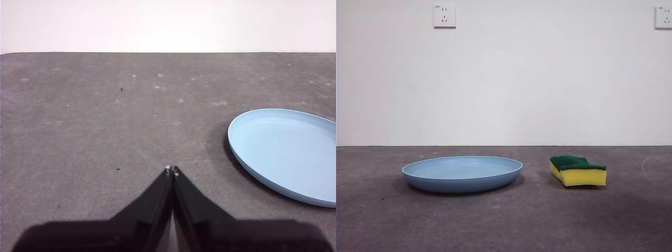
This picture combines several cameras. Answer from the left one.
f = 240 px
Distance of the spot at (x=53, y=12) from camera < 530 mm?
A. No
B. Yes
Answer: A. No
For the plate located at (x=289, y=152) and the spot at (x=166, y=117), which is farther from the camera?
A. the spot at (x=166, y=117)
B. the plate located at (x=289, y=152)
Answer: A. the spot at (x=166, y=117)
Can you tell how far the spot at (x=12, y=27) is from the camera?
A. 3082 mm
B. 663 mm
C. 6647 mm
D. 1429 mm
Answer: B. 663 mm
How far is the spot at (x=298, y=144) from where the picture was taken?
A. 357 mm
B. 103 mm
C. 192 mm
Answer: A. 357 mm
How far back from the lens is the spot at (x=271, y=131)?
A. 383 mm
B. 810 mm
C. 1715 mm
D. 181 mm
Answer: A. 383 mm
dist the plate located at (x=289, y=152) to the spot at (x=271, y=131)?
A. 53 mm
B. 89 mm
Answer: A. 53 mm
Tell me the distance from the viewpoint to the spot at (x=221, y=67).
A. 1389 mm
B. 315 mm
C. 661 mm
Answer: C. 661 mm
